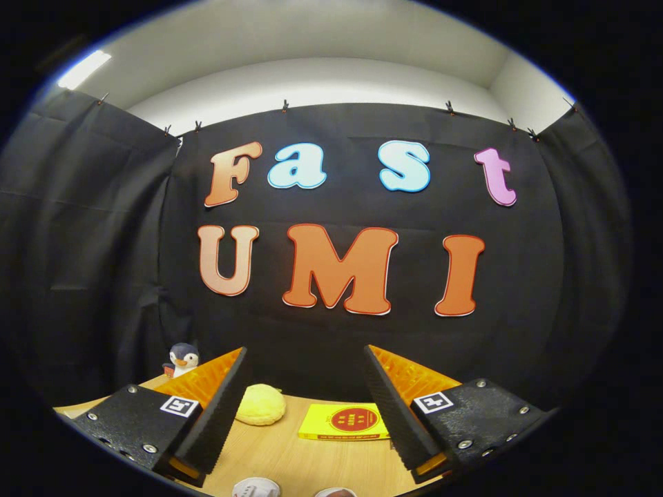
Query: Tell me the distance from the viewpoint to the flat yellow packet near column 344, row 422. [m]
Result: 0.431 m
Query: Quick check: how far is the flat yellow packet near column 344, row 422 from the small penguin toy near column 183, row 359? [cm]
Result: 51.4 cm
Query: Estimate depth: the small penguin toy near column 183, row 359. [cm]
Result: 49.3 cm
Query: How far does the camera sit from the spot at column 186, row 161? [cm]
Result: 96.5 cm
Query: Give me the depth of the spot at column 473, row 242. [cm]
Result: 67.1 cm
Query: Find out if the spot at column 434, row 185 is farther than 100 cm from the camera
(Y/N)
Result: N
